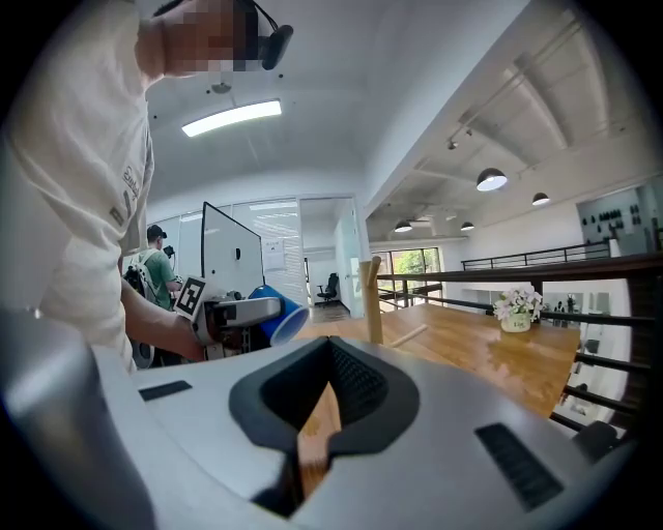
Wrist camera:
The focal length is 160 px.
The surface at 226,281 lies at a distance from the surface at 397,121 of about 2.28 m.
The difference in camera distance, the surface at 241,165 minus the surface at 377,120, is 0.69 m.
Measured from the camera, the surface at 362,335 is 0.71 m away.
Comparing the surface at 457,153 with the surface at 397,121, the nearer to the camera is the surface at 397,121.
Between the surface at 235,236 and the surface at 362,335, the distance is 1.45 m.
In this photo, of the surface at 235,236 and the surface at 226,281, the more distant one is the surface at 235,236.
